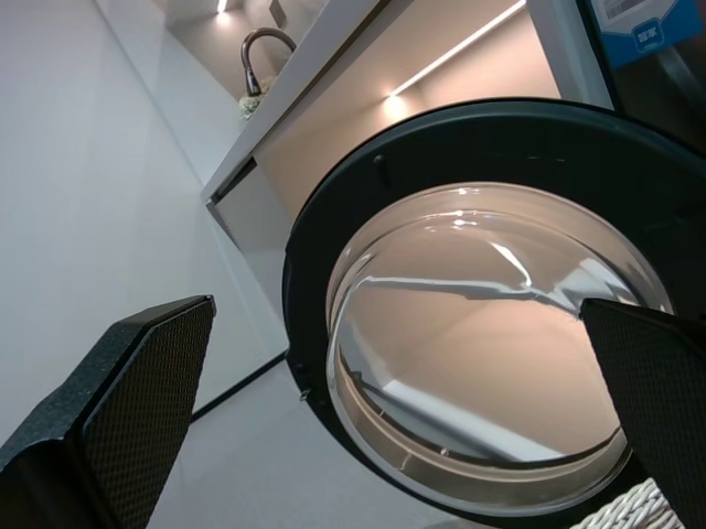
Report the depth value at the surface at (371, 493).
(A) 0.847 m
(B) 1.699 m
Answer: (A) 0.847 m
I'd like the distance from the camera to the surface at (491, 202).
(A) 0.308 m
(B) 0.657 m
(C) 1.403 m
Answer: (A) 0.308 m
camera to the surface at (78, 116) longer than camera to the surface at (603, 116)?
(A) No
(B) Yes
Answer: (B) Yes
